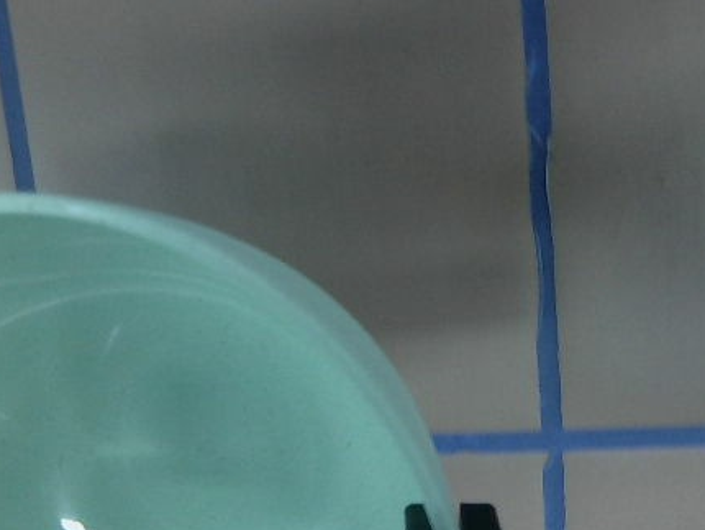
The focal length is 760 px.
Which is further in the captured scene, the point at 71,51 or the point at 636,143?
the point at 71,51

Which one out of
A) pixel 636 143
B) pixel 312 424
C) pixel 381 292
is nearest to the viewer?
pixel 312 424

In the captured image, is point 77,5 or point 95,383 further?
point 77,5

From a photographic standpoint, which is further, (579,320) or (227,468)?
(579,320)

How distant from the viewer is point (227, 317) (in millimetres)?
185

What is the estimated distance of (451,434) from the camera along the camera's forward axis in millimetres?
349

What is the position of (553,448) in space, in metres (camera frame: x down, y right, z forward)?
(0.084, 0.092, 0.342)

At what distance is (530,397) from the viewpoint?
34.0cm

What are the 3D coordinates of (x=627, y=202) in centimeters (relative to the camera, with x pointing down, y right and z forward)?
(-2.7, 11.8, 32.3)

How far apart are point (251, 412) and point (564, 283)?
0.185 m

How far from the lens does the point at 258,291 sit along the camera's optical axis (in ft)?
0.575

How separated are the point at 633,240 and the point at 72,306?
0.236 m

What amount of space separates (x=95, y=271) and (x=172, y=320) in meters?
0.022

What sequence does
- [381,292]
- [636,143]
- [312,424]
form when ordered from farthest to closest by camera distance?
[381,292] > [636,143] > [312,424]

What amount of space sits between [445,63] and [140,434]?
0.680ft

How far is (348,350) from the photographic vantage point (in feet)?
0.573

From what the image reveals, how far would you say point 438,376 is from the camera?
34.6 cm

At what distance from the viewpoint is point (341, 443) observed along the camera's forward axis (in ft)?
0.606

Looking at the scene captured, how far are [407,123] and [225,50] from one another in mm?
87

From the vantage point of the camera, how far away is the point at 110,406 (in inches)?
7.72

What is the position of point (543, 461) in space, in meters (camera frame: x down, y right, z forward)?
(0.090, 0.087, 0.343)

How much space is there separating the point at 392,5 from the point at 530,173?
9.3 cm

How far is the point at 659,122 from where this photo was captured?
31.7 cm
